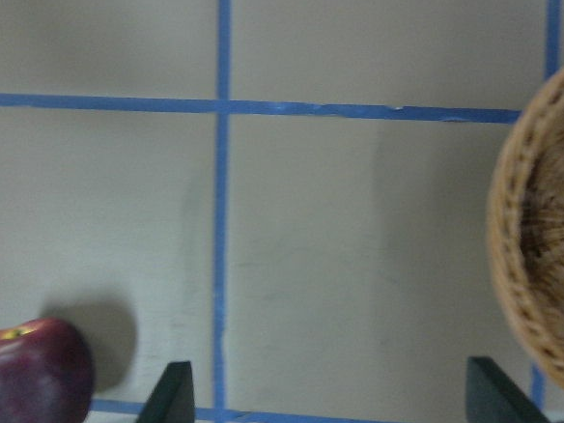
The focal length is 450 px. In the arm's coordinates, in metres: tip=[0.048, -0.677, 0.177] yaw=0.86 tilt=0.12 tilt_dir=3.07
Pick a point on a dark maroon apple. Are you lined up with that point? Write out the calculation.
Dark maroon apple: at (37, 362)
Where the gripper would land: (328, 286)
Offset right in the image ≈ -0.211 m
Offset up in the image ≈ -0.049 m
Image right, in the arm's axes = (cos(yaw), sin(yaw)) = (cos(0.86), sin(0.86)) = (0.652, 0.758)
Image up, in the arm's axes = (-sin(yaw), cos(yaw)) = (-0.758, 0.652)
Move = offset right * image right + offset up * image up = -0.211 * (0.652, 0.758) + (-0.049) * (-0.758, 0.652) = (-0.100, -0.192) m
Goal = tip + move = (0.048, -0.677) + (-0.100, -0.192) = (-0.052, -0.869) m
Length of the move = sqrt((-0.100)^2 + (-0.192)^2) = 0.216 m
Lined up (within 0.02 m)? 0.216 >= 0.02, so no
